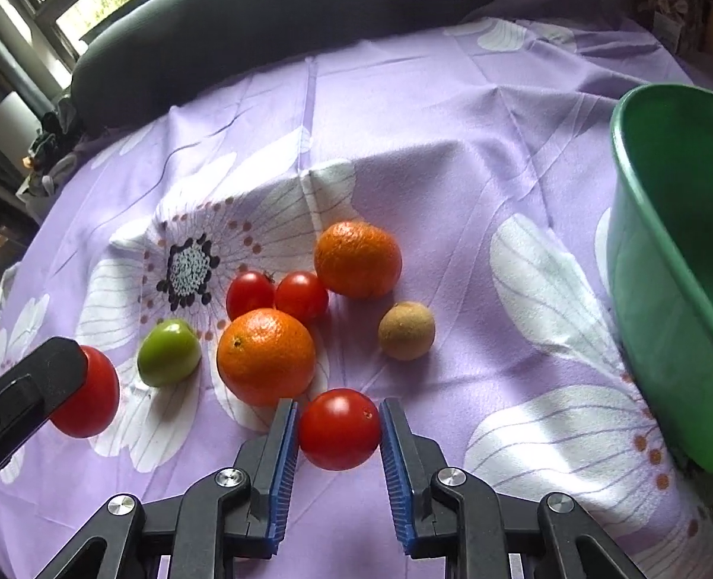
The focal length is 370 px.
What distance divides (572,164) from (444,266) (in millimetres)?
124

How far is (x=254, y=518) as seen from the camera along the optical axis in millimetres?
66

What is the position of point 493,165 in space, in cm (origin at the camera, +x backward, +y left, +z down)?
(-18.7, -7.6, -7.0)

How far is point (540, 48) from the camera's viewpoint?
0.888 feet

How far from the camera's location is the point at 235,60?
1.475 feet

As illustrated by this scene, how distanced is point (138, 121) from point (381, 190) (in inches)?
21.20

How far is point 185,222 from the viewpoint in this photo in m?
0.23

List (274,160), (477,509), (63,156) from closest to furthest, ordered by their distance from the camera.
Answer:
1. (477,509)
2. (274,160)
3. (63,156)

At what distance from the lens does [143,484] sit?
6.13 inches

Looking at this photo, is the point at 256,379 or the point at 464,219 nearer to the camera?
the point at 256,379

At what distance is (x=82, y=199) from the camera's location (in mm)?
395

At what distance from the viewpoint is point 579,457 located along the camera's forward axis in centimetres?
9.2

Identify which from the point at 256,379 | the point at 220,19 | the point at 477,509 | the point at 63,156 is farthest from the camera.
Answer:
the point at 63,156

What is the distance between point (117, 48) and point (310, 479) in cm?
70.0

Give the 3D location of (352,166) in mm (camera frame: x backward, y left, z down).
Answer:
(-207, 2, -72)

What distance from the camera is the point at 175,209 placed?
24.1cm

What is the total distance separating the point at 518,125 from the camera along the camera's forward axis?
22.1cm

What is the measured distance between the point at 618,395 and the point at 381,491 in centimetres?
9.9

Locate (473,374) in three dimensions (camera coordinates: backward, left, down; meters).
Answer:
(-0.145, -0.049, 0.035)

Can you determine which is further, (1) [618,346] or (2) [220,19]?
(2) [220,19]

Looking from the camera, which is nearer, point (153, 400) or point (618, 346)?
point (618, 346)

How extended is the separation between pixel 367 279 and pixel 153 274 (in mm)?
157

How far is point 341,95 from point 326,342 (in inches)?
9.77
